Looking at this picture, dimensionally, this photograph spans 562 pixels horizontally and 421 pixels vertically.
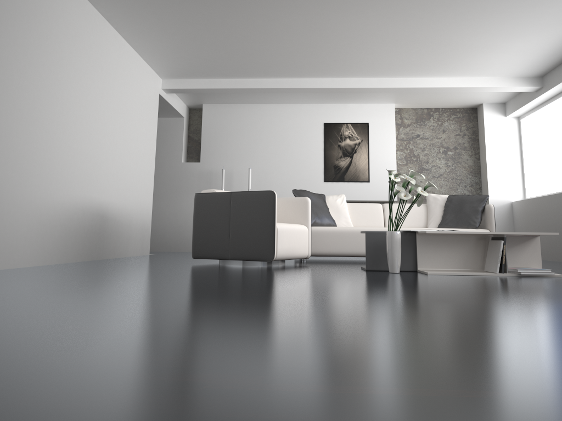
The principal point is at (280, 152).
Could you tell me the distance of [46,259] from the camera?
398 centimetres

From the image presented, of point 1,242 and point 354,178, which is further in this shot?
point 354,178

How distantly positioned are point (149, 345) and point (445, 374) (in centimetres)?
64

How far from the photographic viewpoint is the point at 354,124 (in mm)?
8080

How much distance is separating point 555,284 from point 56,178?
150 inches

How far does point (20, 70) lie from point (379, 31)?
3544 millimetres

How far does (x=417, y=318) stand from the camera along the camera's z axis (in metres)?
1.54

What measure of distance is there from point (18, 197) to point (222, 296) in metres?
2.33

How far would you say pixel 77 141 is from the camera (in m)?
4.49

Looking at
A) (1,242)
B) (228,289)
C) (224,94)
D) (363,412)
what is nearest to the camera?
(363,412)

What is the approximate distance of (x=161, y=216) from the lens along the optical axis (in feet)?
26.3

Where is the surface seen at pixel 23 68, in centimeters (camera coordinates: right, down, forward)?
(-195, -64, 365)

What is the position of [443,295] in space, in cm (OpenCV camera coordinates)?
(75, 66, 222)

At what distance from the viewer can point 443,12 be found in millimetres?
4838

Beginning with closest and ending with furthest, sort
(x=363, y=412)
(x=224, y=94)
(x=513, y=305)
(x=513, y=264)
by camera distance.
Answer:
(x=363, y=412) → (x=513, y=305) → (x=513, y=264) → (x=224, y=94)

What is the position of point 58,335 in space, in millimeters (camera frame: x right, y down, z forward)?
(-557, 458, 1210)

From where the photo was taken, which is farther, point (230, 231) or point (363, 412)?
point (230, 231)

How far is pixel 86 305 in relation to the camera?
1.73 metres

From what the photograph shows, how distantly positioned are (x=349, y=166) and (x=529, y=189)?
285 cm

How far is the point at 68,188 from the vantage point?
4346 mm

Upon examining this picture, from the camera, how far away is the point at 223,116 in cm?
826

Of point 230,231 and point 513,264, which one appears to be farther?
point 230,231

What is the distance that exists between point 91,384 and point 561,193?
664cm
